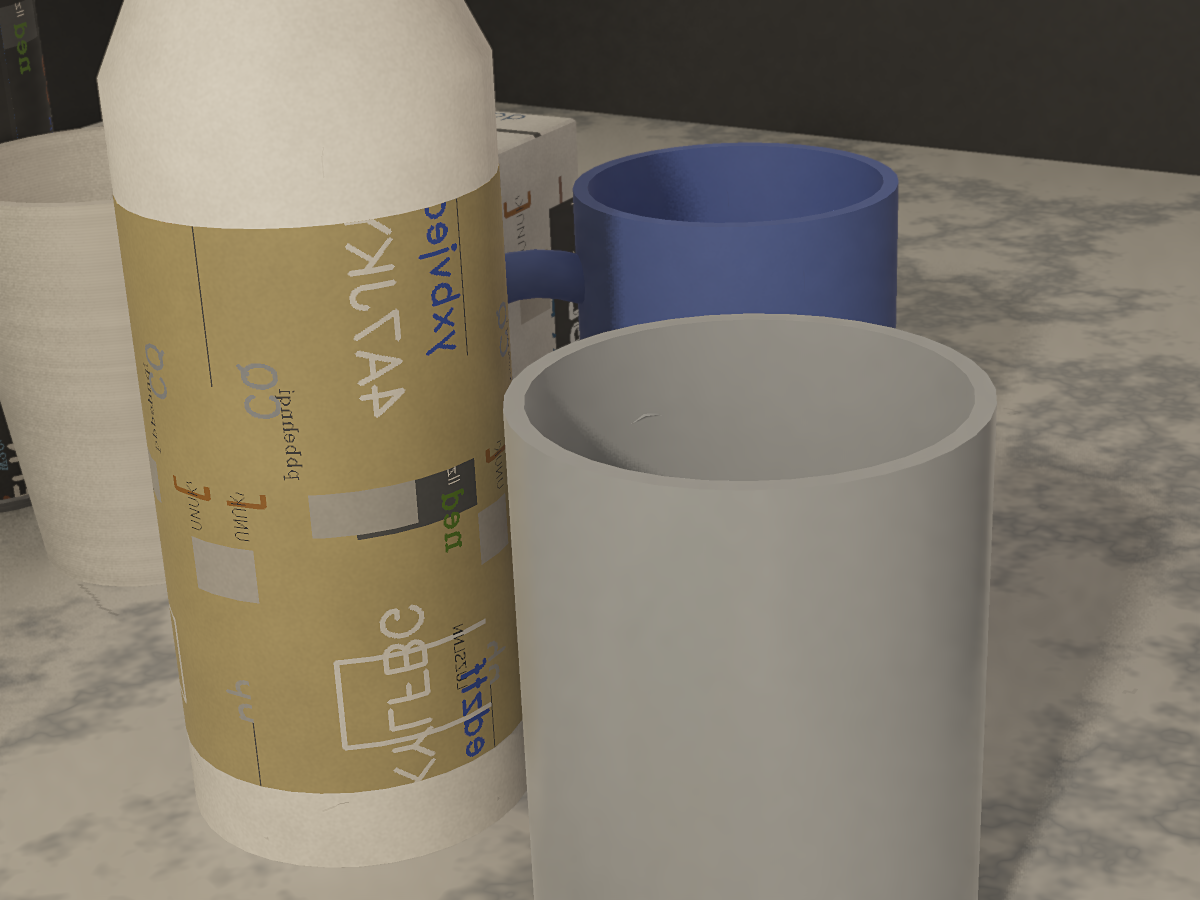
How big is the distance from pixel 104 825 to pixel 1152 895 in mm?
184

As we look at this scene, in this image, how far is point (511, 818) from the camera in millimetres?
357

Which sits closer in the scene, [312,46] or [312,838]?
[312,46]

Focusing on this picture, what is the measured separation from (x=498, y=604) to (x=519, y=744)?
3.1 cm

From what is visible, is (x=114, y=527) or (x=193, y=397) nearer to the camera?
(x=193, y=397)

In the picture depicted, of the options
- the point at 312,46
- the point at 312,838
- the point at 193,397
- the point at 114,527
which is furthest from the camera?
the point at 114,527

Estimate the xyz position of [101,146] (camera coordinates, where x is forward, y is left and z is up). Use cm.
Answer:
(47.1, 11.8, 7.2)

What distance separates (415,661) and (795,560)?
97mm

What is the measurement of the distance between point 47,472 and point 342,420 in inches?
6.05

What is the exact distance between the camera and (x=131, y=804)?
366 mm

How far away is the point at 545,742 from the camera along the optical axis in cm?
28.8

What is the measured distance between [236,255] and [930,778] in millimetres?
129

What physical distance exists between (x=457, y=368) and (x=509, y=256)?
0.085 meters

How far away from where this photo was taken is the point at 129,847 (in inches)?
13.90

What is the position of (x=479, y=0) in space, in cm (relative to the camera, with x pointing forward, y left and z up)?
(88.9, 5.4, 20.1)

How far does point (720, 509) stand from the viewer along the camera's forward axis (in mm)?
254

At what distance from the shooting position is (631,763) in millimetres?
274

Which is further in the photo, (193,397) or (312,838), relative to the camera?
(312,838)

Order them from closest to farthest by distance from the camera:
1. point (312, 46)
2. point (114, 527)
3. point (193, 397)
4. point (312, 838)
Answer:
point (312, 46), point (193, 397), point (312, 838), point (114, 527)

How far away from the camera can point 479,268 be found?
321 millimetres

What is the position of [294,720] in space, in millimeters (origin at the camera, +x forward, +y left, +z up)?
(334, 51, -46)

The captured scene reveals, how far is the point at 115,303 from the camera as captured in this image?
0.417m

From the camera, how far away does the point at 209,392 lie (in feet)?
1.032
